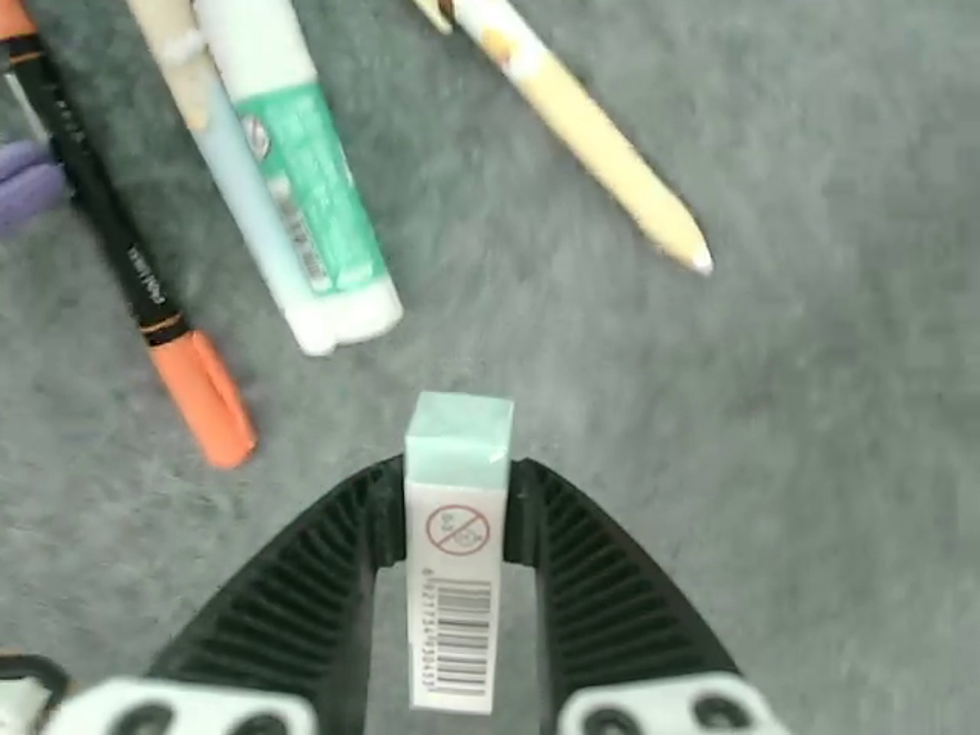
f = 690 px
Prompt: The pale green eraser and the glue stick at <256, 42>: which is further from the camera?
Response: glue stick

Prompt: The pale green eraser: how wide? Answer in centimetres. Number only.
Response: 1.7

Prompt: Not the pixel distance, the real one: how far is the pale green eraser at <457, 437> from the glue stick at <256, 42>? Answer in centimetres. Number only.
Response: 9.5

